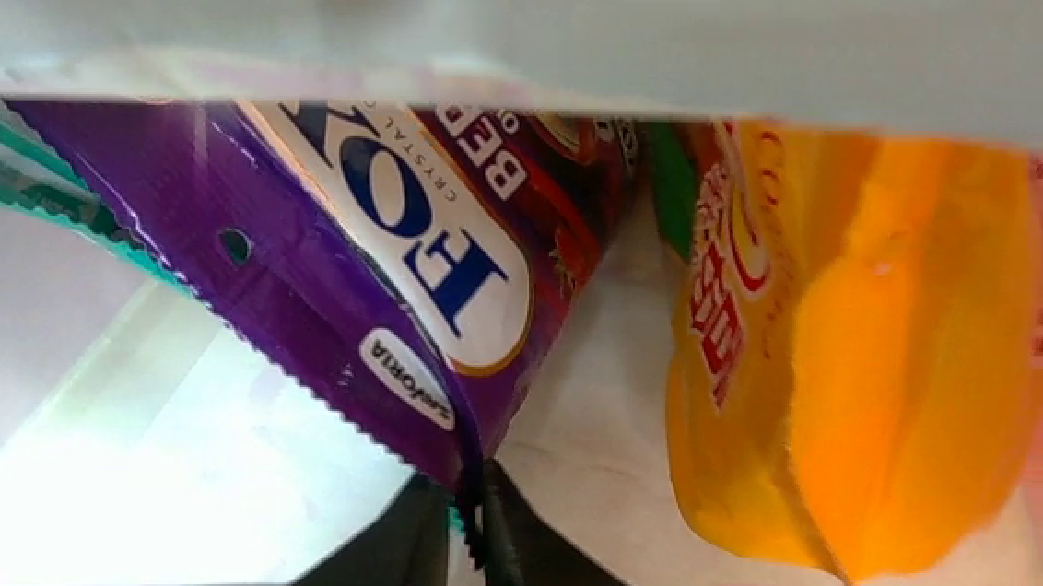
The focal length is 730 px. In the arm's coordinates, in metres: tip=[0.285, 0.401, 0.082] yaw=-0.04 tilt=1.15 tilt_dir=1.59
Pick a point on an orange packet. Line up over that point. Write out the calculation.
Orange packet: at (859, 386)
Going straight down, the gripper lands at: (461, 465)
Offset right in the image ≈ 0.061 m
Offset up in the image ≈ 0.002 m
Image right, in the arm's axes = (cos(yaw), sin(yaw)) = (cos(-0.04), sin(-0.04)) = (0.999, -0.040)
Image up, in the arm's axes = (-sin(yaw), cos(yaw)) = (0.040, 0.999)
Move = offset right × image right + offset up × image up = 0.061 × (0.999, -0.040) + 0.002 × (0.040, 0.999) = (0.061, 0.000) m
Goal = tip + move = (0.285, 0.401) + (0.061, 0.000) = (0.346, 0.401) m
Length of the move = √(0.061² + 0.000²) = 0.061 m
Lined up to begin with (within 0.02 m)? 0.061 ≥ 0.02, so no
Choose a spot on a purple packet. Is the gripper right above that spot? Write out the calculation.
Purple packet: at (382, 277)
Going straight down, the gripper lands at: (461, 465)
Offset right in the image ≈ -0.007 m
Offset up in the image ≈ 0.024 m
Image right, in the arm's axes = (cos(yaw), sin(yaw)) = (cos(-0.04), sin(-0.04)) = (0.999, -0.040)
Image up, in the arm's axes = (-sin(yaw), cos(yaw)) = (0.040, 0.999)
Move = offset right × image right + offset up × image up = -0.007 × (0.999, -0.040) + 0.024 × (0.040, 0.999) = (-0.006, 0.024) m
Goal = tip + move = (0.285, 0.401) + (-0.006, 0.024) = (0.279, 0.425) m
Length of the move = √((-0.006)² + 0.024²) = 0.025 m
Lined up (within 0.02 m)? 0.025 ≥ 0.02, so no
